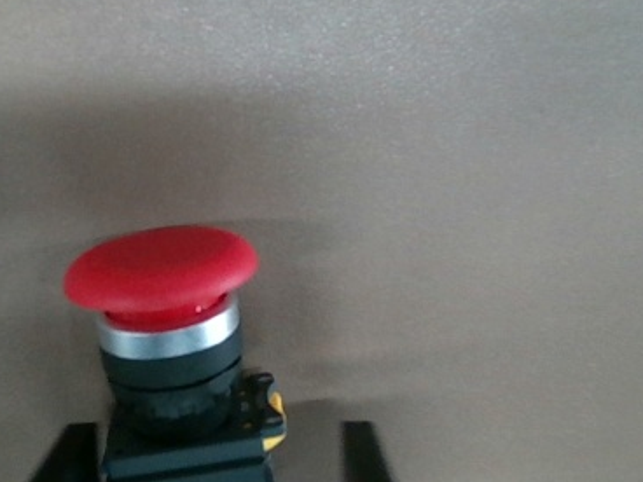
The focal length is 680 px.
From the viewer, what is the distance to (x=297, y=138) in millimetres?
154

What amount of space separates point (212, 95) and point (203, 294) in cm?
4.6

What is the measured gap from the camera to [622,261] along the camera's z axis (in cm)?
17.5

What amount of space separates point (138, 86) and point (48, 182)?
30 millimetres

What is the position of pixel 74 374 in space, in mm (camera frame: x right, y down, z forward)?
(-59, 32, 157)

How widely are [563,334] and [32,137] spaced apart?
5.39 inches

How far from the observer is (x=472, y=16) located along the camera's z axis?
155mm

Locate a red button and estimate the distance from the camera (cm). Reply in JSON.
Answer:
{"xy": [159, 273], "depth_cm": 13.3}

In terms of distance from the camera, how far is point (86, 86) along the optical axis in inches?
5.62

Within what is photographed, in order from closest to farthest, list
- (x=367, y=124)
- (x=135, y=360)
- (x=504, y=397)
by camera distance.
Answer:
(x=135, y=360) < (x=367, y=124) < (x=504, y=397)

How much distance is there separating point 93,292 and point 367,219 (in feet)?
0.21

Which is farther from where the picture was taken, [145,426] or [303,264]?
[303,264]

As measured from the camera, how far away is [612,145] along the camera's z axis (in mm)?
168

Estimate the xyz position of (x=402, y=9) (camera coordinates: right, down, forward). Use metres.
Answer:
(0.018, -0.052, 0.152)

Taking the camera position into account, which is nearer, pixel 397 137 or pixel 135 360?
pixel 135 360

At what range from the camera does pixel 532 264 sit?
0.562 feet

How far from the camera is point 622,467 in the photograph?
18.9 centimetres

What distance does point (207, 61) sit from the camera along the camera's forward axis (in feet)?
0.48
